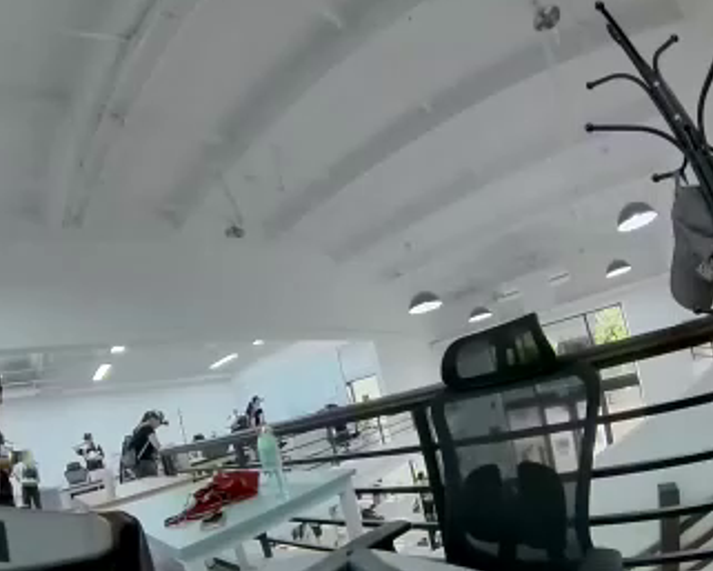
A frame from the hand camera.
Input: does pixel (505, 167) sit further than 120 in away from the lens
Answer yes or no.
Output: Yes.
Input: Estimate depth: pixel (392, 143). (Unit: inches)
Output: Estimated at 142.4 in.
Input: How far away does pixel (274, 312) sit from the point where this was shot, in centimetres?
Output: 485.4 cm, roughly.
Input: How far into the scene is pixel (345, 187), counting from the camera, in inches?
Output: Close to 159.0 in.
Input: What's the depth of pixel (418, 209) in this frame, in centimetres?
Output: Pixel (418, 209) sits about 459.4 cm away.
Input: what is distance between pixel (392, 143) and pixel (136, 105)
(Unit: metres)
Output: Looks like 2.386 m.
